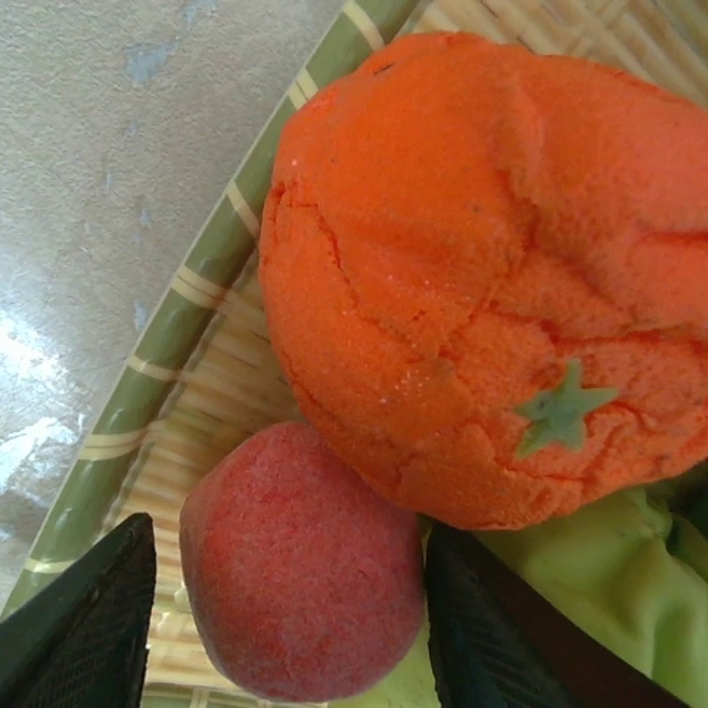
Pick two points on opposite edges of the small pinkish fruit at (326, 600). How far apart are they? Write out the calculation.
Real span ≈ 4.0 cm
Endpoints: (193, 490), (399, 660)
Apparent span = √((399 − 193)² + (660 − 490)²) = 267 px
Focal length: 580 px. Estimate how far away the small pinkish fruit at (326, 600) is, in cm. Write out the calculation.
Depth = focal length × real span ÷ apparent span = 580 × 4.0 ÷ 267 = 8.7 cm
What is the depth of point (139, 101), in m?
0.093
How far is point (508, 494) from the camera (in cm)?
6.4
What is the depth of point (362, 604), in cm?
8.1
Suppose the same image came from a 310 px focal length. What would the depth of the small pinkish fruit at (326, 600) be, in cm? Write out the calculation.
Depth = focal length × real span ÷ apparent span = 310 × 4.0 ÷ 267 = 4.6 cm
